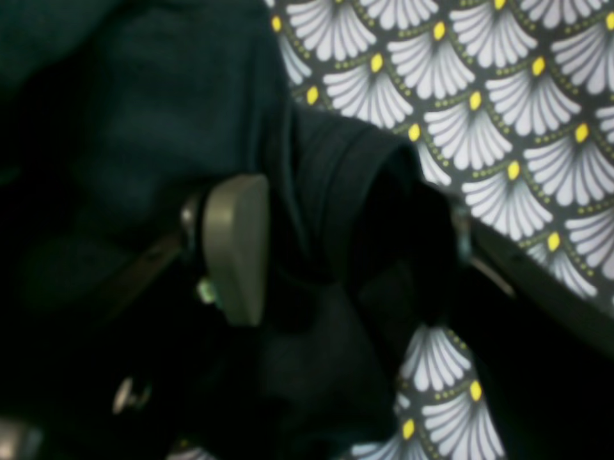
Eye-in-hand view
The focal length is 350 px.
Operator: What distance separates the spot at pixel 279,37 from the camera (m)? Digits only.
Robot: 0.121
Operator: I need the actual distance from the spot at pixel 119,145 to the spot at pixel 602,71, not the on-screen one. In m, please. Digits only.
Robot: 0.165
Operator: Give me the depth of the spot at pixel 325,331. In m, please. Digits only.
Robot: 0.102
